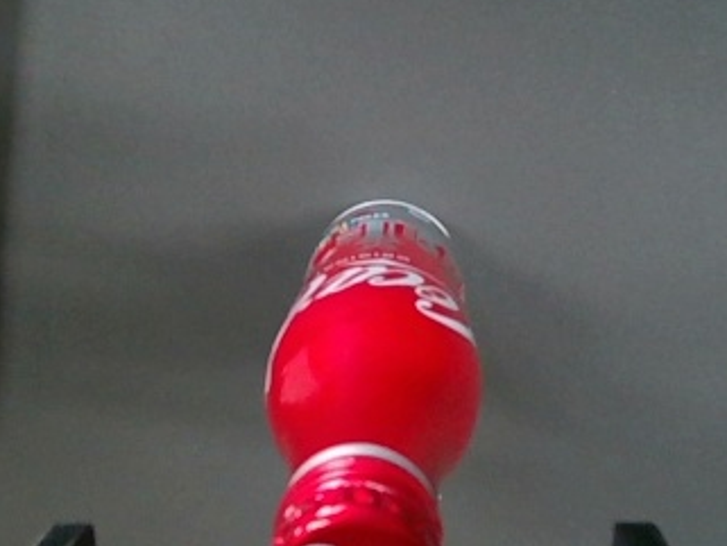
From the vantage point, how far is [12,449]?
33.9 centimetres

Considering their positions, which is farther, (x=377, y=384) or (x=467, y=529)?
(x=467, y=529)

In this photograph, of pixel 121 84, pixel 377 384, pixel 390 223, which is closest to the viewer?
pixel 377 384

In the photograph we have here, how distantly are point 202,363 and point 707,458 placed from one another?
19.5cm

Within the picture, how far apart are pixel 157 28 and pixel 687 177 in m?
0.190

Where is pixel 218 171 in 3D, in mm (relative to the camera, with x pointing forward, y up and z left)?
(307, 36, 50)

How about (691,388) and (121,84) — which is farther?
(691,388)

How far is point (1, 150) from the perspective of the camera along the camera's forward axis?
308 mm

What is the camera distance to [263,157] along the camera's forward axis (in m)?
0.305

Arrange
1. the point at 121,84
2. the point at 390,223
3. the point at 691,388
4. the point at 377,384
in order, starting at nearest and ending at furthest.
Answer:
the point at 377,384 < the point at 390,223 < the point at 121,84 < the point at 691,388

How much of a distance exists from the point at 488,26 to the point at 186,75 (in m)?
0.104

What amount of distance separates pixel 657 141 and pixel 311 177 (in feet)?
0.400

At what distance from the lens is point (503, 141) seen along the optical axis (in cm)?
30.1

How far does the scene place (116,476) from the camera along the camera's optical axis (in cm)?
34.0

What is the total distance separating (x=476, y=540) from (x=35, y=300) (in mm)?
190

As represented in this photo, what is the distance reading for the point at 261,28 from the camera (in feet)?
0.962

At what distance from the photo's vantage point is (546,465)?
0.333 metres

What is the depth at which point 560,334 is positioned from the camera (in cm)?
31.9

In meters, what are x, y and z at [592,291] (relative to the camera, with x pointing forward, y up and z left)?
(0.314, -0.006, -0.083)

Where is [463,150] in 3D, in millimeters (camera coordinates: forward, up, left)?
(302, 43, -35)

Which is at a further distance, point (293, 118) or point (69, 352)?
point (69, 352)

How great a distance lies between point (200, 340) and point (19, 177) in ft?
0.281

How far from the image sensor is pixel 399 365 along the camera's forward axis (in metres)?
0.183
